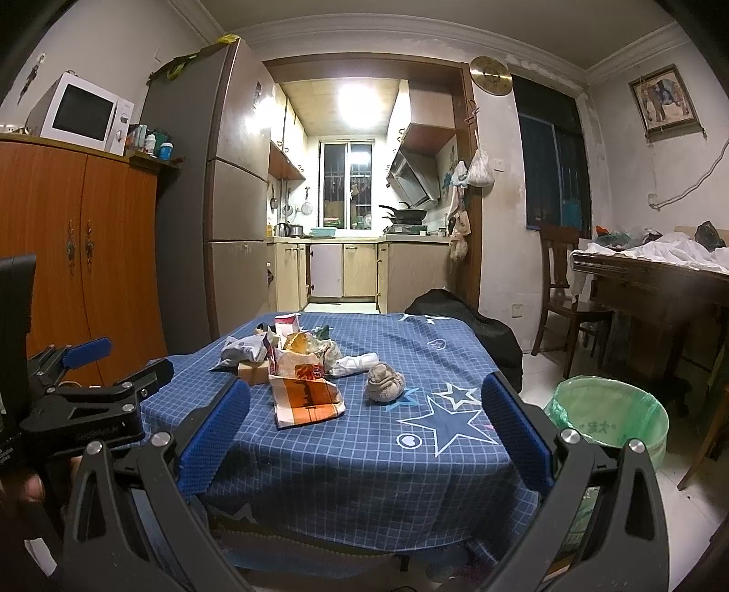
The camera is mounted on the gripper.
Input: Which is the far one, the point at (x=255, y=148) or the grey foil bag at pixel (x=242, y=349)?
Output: the point at (x=255, y=148)
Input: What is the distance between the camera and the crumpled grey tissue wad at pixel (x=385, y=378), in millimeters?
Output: 387 mm
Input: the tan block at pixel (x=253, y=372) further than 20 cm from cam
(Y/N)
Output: Y
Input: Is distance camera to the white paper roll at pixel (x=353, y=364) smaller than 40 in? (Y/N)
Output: Y
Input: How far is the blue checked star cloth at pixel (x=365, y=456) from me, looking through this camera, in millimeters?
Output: 278 mm
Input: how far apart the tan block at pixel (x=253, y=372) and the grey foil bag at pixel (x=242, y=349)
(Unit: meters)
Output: 0.050 m
